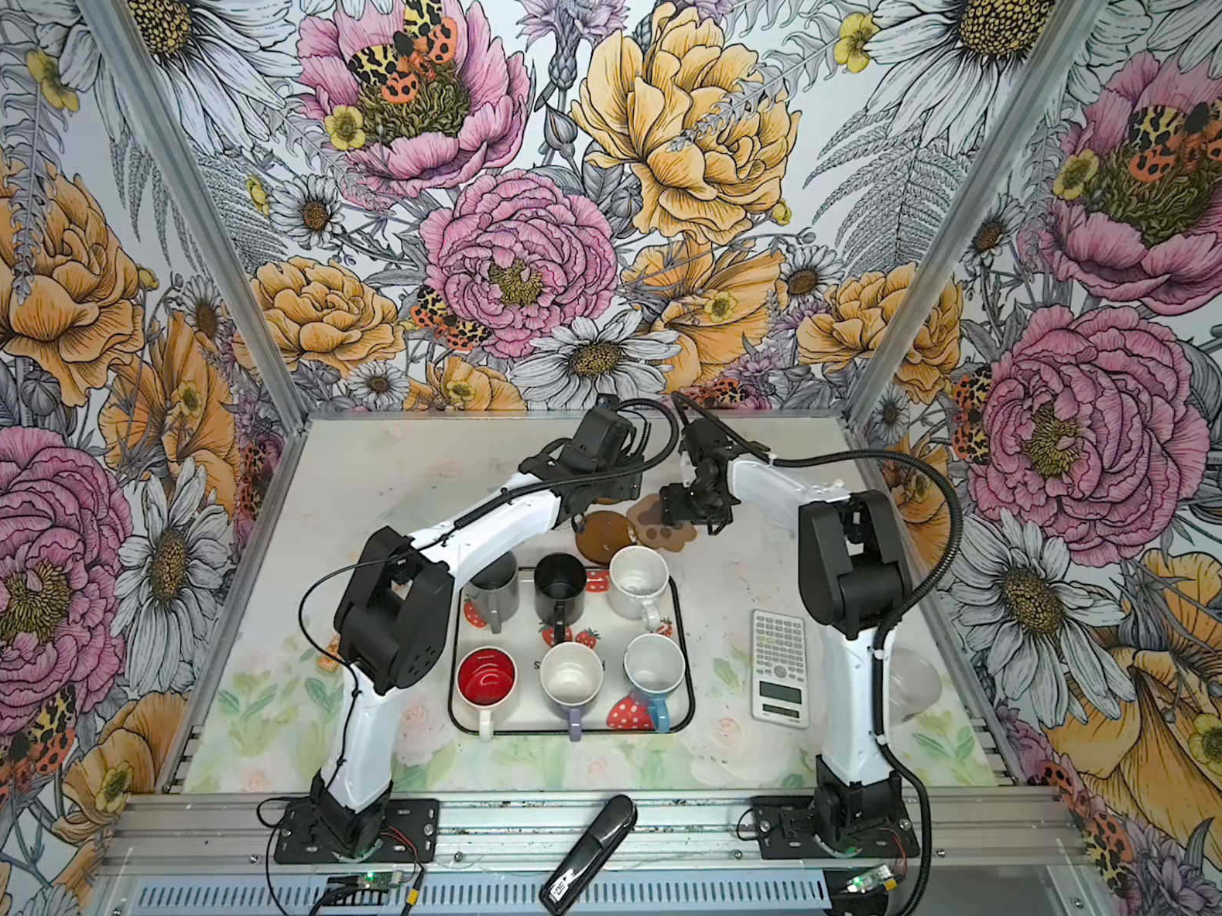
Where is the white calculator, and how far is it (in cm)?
(780, 679), 86.8 cm
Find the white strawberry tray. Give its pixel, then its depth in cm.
(603, 668), 80.3 cm
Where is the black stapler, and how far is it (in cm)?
(619, 817), 70.9 cm
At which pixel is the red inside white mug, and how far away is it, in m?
(486, 677), 0.860 m
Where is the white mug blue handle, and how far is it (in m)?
(653, 663), 0.865 m
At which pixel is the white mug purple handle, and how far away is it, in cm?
(570, 674), 87.8 cm
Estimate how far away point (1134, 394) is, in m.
0.69
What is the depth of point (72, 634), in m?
0.69
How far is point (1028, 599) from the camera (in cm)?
83.6
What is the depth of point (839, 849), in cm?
71.3
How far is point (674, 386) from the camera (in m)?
1.25
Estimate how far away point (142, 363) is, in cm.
81.6
